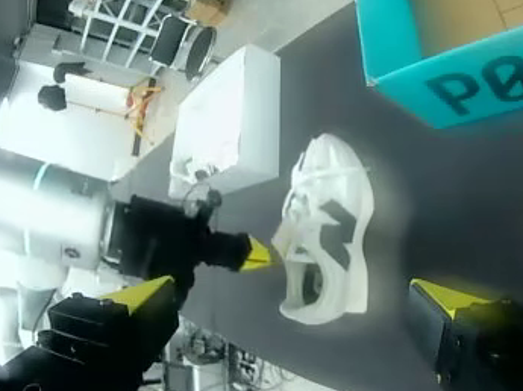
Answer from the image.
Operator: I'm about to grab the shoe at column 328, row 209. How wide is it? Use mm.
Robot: 123 mm
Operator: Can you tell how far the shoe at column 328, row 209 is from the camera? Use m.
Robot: 0.431 m
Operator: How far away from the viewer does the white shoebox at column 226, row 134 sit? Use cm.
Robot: 80.5 cm
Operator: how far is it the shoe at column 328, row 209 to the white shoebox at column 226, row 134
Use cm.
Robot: 45.9 cm
